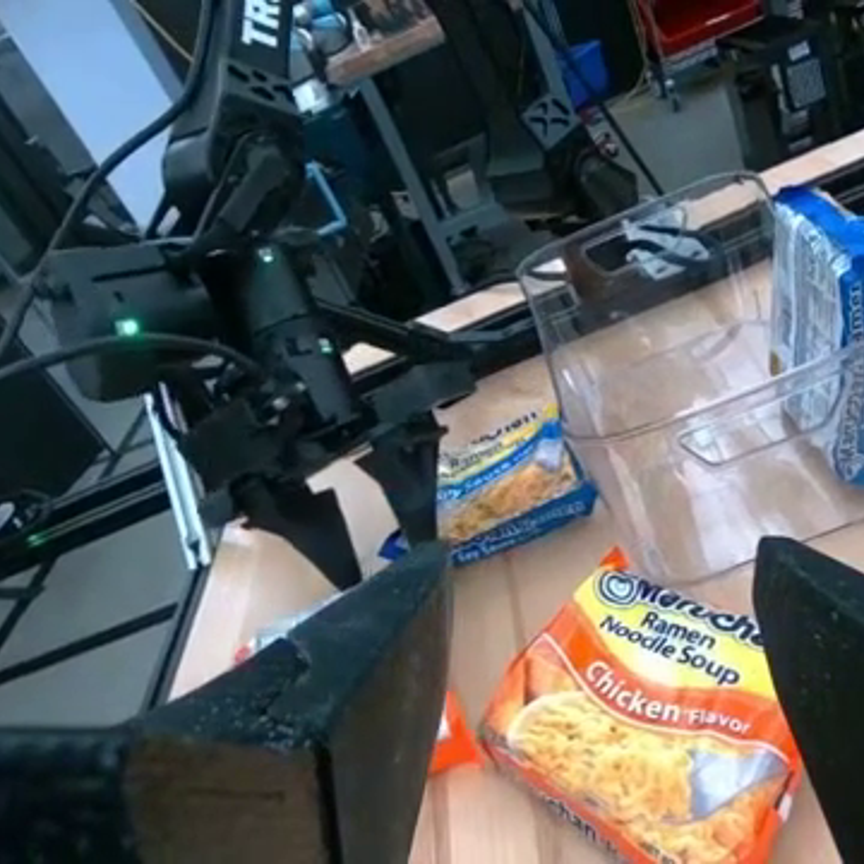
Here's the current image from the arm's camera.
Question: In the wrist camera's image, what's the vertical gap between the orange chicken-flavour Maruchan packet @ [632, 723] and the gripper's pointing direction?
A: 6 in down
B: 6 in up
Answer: A: 6 in down

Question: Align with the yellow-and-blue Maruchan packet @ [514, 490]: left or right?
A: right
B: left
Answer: B: left

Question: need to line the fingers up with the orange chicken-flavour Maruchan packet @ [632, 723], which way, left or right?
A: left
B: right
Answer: B: right

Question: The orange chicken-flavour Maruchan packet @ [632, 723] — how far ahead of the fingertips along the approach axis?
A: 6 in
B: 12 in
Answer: A: 6 in

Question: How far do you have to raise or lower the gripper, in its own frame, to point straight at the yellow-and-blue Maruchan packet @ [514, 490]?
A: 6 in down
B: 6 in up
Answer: A: 6 in down

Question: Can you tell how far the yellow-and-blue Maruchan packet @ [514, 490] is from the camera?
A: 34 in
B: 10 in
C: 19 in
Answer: C: 19 in

